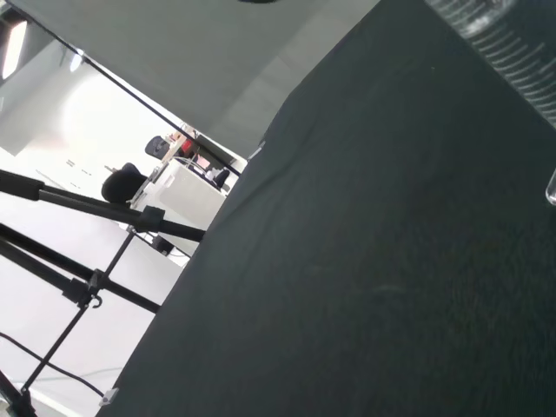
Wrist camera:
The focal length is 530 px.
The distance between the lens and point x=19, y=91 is 747 cm.
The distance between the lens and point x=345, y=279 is 29 cm.
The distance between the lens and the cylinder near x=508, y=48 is 15 cm.
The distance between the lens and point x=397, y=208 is 29 cm.
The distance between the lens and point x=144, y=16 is 197 cm.
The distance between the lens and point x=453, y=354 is 18 cm.
